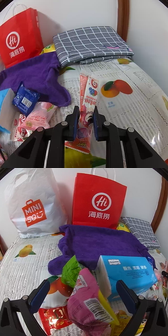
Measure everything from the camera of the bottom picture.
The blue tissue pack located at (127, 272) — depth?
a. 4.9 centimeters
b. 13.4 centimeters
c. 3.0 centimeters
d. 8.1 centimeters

b

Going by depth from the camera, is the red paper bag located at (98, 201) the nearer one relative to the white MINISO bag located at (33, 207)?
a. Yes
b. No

b

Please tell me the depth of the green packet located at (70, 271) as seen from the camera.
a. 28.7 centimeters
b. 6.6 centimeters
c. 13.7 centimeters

c

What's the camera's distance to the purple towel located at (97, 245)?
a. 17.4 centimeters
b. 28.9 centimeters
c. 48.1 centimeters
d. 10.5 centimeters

b

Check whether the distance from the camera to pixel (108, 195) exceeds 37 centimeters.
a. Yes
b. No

b

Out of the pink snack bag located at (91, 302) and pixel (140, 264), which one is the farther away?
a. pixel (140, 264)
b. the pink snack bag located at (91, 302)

a

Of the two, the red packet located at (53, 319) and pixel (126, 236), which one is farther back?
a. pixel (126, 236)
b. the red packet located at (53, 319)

a

